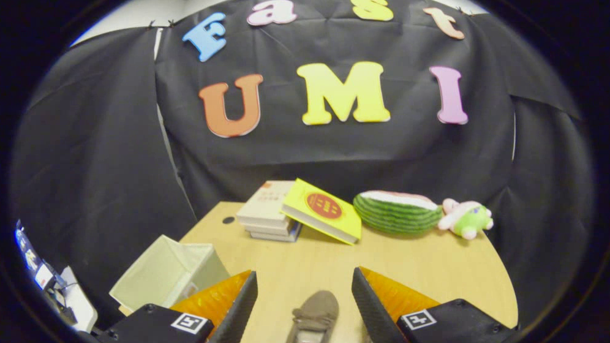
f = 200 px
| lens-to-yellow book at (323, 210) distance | 0.572 meters. |
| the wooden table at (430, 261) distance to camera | 0.419 meters. |
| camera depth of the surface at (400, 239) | 0.553 meters. |
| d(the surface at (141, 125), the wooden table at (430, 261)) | 1.314 meters. |
